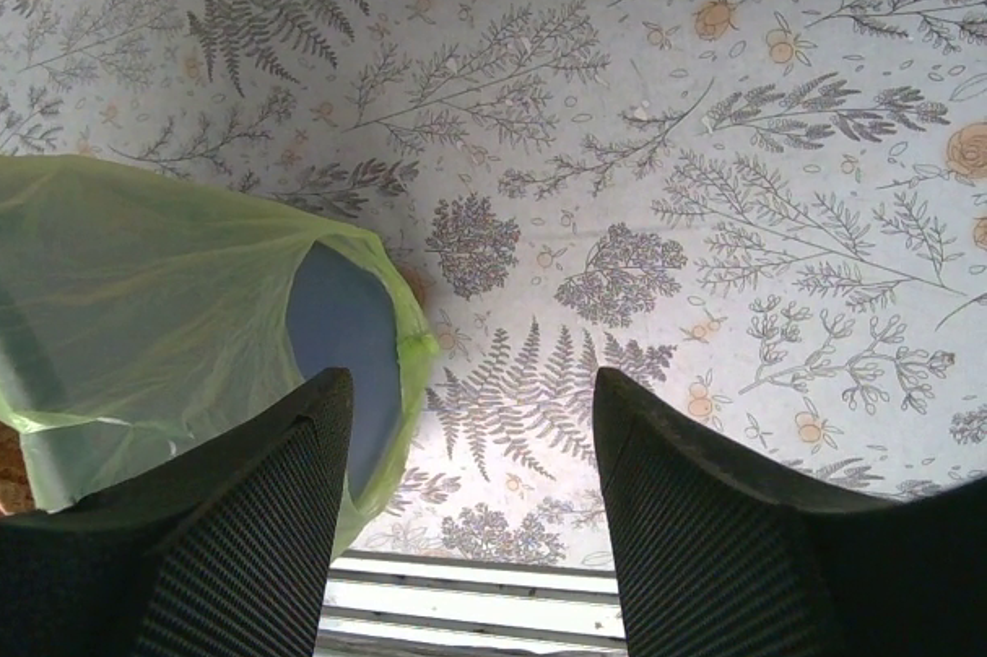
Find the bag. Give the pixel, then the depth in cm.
[126, 309], 17.4 centimetres
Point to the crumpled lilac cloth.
No crumpled lilac cloth in view.
